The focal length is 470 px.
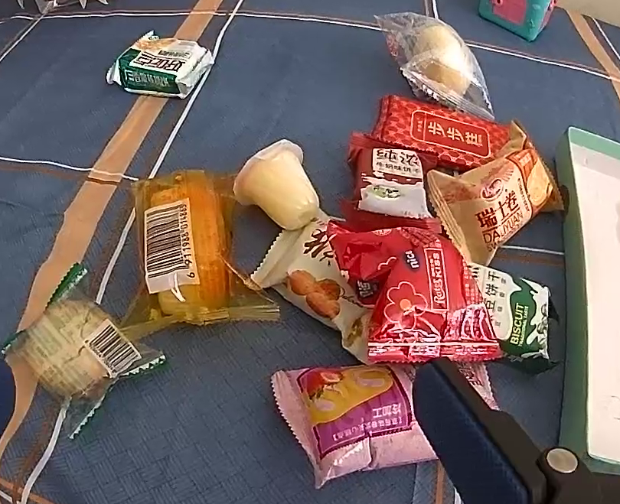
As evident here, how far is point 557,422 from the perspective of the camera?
21.8 centimetres

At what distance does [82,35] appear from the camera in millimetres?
396

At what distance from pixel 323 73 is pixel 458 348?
0.252 metres

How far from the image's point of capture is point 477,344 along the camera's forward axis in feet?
0.662

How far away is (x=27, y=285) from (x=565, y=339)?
31.8 cm

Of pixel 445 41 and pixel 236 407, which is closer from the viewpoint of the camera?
pixel 236 407

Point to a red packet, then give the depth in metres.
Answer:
[425,304], 0.191 metres

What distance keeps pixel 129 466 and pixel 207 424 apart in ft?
0.142

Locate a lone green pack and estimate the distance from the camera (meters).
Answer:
(159, 66), 0.325 meters

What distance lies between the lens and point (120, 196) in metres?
0.283

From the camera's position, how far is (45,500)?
0.178 m

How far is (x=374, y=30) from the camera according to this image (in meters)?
0.401

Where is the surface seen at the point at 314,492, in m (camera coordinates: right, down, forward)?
(0.007, 0.110, 0.196)

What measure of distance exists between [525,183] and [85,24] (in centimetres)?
43.7

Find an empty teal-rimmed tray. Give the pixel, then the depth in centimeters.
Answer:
(574,281), 24.9 centimeters

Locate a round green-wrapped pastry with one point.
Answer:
[80,351]

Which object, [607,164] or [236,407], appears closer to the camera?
[236,407]

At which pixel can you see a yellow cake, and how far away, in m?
[184,239], 0.211 m

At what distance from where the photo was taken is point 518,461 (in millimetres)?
73

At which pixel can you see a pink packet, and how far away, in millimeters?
(356, 421), 175 millimeters

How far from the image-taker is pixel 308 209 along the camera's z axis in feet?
0.838

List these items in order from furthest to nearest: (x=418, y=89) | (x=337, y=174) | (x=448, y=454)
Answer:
(x=418, y=89) > (x=337, y=174) > (x=448, y=454)

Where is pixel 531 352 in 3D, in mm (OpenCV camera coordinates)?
(113, 50, 215)
